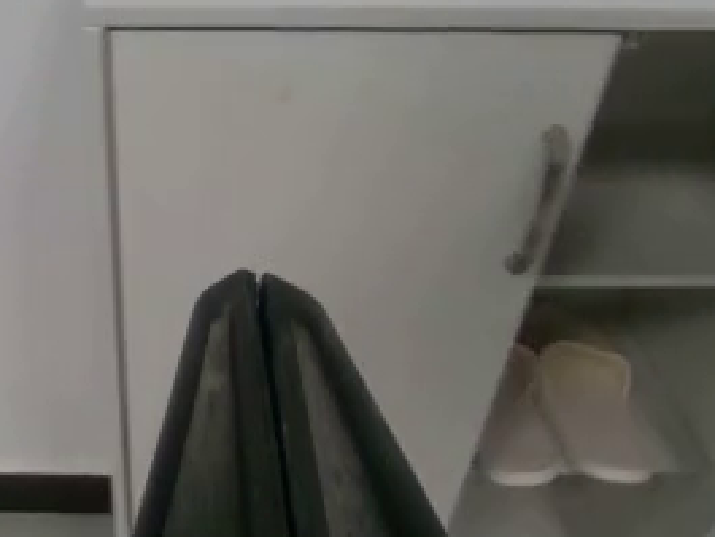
What is the distance between the camera and the spot at (47, 317) (centimeters)? Tell me briefly. -> Measured from the camera, the spot at (47, 317) is 95.8 cm away.
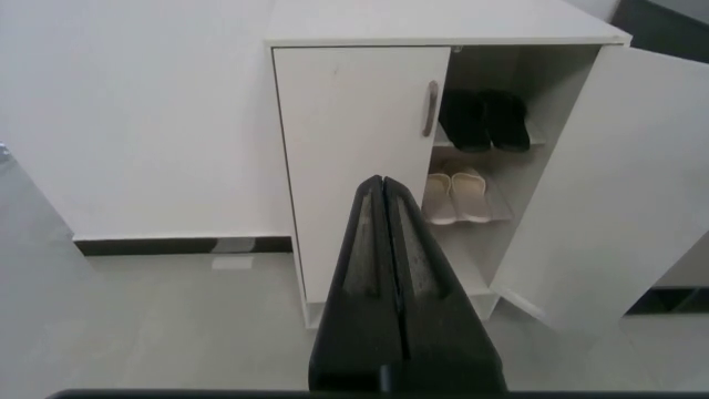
What is the distance between the camera and the spot at (329, 142) (centimeters)? Tell me briefly. -> Measured from the camera, the spot at (329, 142) is 64.0 cm away.
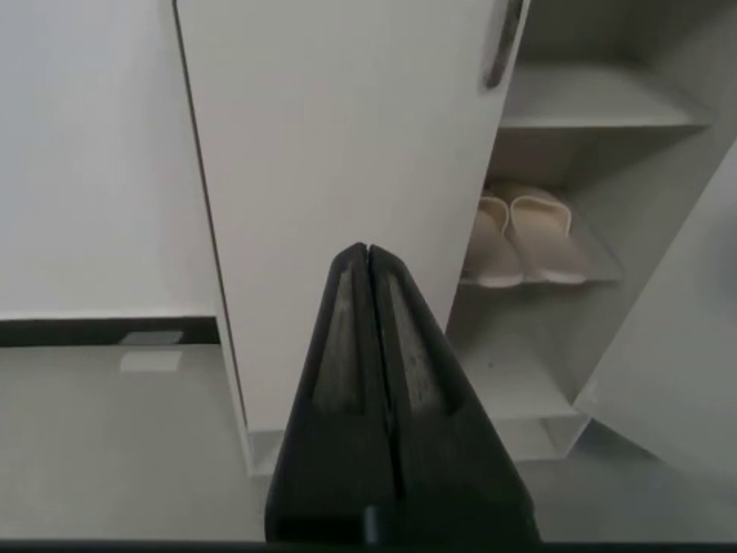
What is the distance between the camera and the spot at (234, 200) (centimeters)? Tell me briefly. -> Measured from the camera, the spot at (234, 200) is 45.7 cm away.
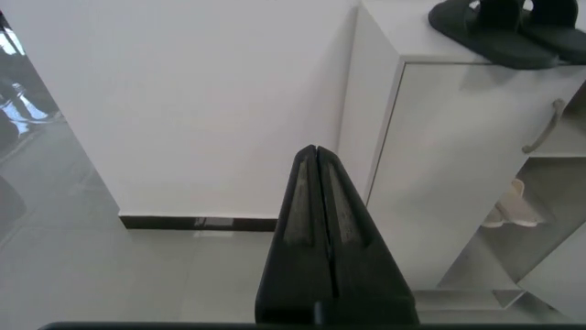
What is the distance between the camera and the spot at (395, 73) (centimeters)? Tell me briefly. -> Measured from the camera, the spot at (395, 73) is 41.7 cm away.
